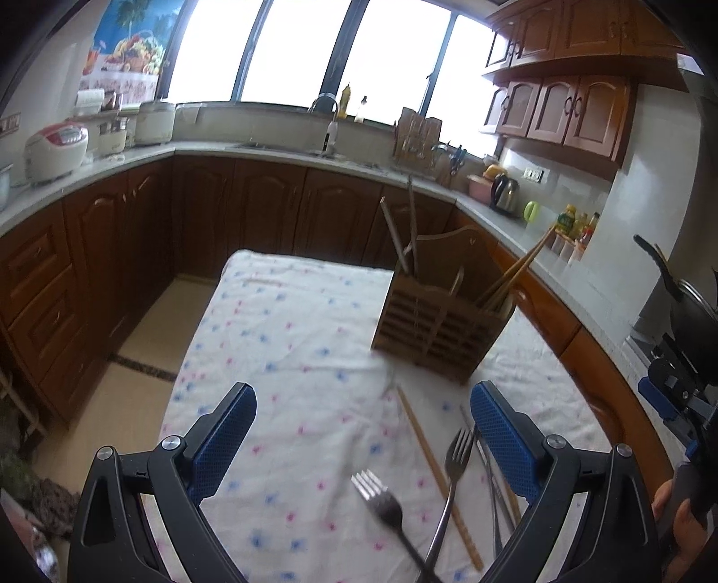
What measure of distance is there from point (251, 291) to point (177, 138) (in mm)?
1844

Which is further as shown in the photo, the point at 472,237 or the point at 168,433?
the point at 472,237

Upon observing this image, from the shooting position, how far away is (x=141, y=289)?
1.036m

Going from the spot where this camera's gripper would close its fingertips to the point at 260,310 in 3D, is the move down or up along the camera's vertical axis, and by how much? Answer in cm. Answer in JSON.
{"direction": "up", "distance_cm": 3.0}

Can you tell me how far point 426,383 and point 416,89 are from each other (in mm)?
1992

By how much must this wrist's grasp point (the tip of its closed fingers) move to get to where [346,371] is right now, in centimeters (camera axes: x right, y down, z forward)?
(-2.0, 4.3, 19.7)

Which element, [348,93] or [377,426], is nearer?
[377,426]

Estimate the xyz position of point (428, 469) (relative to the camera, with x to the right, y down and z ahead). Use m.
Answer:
(0.066, 0.165, 0.240)

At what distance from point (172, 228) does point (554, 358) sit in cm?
169.5

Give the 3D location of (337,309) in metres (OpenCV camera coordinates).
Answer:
(-0.040, 0.004, 0.422)

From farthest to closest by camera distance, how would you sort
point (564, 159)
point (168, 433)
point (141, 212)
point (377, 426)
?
point (564, 159) → point (141, 212) → point (377, 426) → point (168, 433)

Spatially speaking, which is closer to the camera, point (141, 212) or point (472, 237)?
point (472, 237)

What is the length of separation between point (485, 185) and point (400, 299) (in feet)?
4.784

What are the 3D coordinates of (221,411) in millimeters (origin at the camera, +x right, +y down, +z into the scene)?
(-49, 37, 82)

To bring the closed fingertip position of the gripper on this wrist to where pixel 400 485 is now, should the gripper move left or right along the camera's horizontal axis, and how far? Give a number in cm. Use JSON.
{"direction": "right", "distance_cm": 3.5}

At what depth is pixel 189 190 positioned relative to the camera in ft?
3.583

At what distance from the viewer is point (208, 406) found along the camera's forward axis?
9.21 inches

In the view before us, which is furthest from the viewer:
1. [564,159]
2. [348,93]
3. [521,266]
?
[348,93]

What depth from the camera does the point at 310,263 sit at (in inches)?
20.49

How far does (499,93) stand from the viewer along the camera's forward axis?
1.238 meters

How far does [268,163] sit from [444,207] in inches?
34.00

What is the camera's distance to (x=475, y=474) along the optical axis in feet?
0.794

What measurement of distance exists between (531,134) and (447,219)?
26.54 inches

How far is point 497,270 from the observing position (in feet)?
1.085

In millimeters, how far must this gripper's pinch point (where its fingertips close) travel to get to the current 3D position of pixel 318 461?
149

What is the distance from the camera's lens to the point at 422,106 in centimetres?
153.3

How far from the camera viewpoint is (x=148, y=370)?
890 mm
